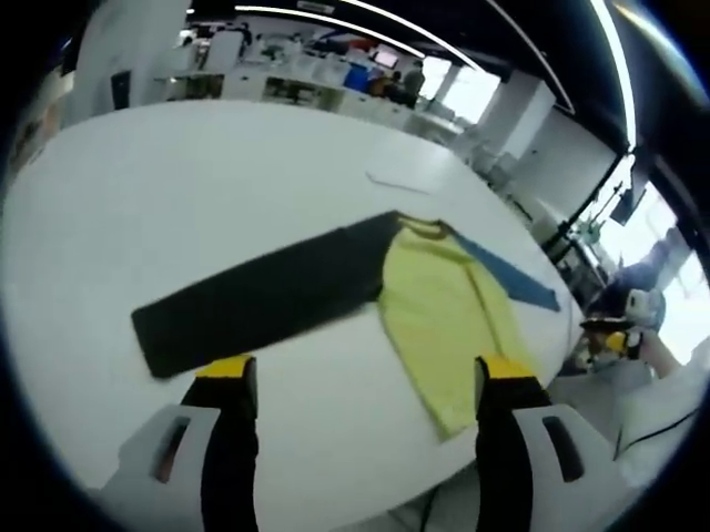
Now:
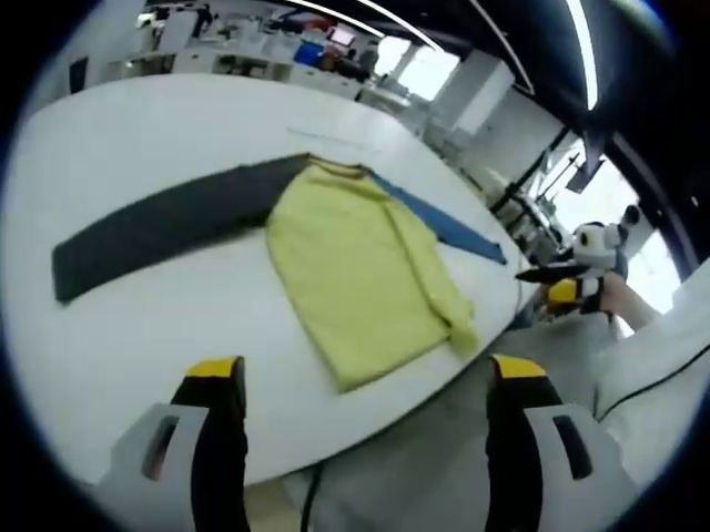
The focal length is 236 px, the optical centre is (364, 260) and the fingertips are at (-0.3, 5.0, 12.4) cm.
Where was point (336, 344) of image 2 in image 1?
[440, 402]
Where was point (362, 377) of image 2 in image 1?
[459, 427]
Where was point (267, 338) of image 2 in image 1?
[388, 403]
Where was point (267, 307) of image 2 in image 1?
[388, 378]
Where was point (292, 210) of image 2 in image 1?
[395, 279]
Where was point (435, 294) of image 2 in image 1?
[509, 353]
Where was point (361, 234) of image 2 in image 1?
[451, 301]
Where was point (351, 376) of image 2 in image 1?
[452, 427]
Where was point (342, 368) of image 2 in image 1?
[445, 421]
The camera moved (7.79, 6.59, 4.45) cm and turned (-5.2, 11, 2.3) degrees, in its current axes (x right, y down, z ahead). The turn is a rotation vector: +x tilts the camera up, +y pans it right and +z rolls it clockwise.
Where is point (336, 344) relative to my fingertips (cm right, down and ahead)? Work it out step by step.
In image 1: (440, 402)
Lens distortion: too large to triangulate
Depth by eye: about 21.2 cm
Right of the camera: about -2.7 cm
Down from the camera: about 8.0 cm
Offset = (right, down, depth) - fingertips = (-2.7, 8.0, 21.2) - (-0.3, 5.0, 12.4) = (-2.4, 3.0, 8.8) cm
Between the fingers? no
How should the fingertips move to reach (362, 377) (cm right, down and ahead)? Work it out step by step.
In image 1: (459, 427)
Lens distortion: too large to triangulate
Depth by eye: about 20.2 cm
Right of the camera: about -0.3 cm
Down from the camera: about 11.0 cm
Offset = (right, down, depth) - fingertips = (-0.3, 11.0, 20.2) - (-0.3, 5.0, 12.4) = (0.0, 6.0, 7.8) cm
Between the fingers? no
